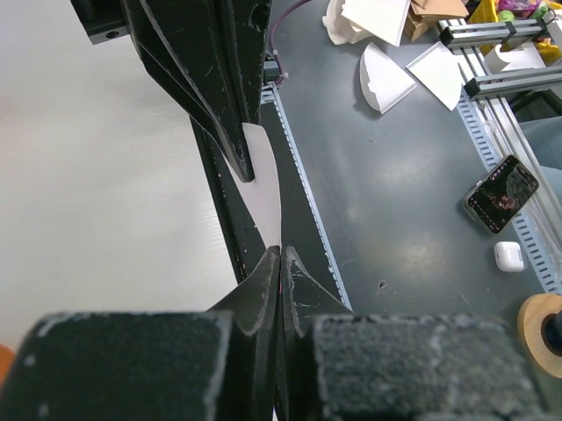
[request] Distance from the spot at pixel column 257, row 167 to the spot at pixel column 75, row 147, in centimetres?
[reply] approximately 40.3 centimetres
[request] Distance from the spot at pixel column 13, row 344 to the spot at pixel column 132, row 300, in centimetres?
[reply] approximately 12.9 centimetres
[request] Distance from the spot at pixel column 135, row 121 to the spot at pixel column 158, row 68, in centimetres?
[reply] approximately 36.5 centimetres
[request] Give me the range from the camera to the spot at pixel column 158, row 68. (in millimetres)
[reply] approximately 167 millimetres
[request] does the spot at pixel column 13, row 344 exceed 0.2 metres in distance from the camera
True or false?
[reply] true
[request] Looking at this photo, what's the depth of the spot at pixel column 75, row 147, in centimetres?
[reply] approximately 46.2 centimetres
